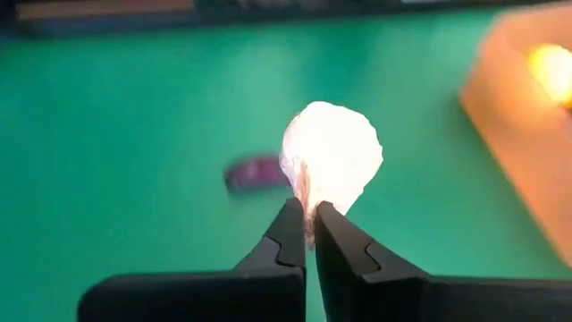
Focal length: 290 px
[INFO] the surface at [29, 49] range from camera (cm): 28.0
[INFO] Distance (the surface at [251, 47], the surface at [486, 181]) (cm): 23.2
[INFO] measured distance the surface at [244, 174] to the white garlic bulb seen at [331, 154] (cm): 10.6
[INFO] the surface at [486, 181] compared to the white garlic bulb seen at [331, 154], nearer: white garlic bulb seen at [331, 154]
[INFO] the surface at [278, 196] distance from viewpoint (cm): 21.0
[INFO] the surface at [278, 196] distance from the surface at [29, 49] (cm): 28.7
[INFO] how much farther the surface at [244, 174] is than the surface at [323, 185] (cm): 9.9
